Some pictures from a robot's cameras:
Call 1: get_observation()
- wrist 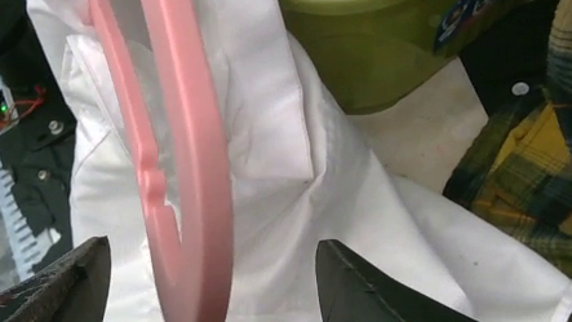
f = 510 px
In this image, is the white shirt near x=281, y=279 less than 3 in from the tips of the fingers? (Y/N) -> N
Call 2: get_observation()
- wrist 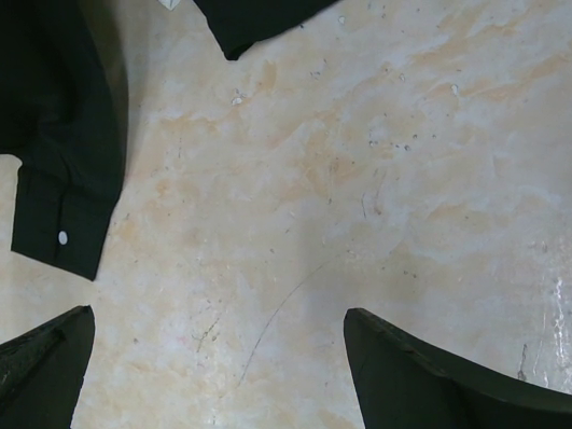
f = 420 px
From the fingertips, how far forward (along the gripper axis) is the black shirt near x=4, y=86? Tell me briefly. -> About 8 in, forward only.
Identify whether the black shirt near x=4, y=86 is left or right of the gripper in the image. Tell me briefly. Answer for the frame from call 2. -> Left, that's it.
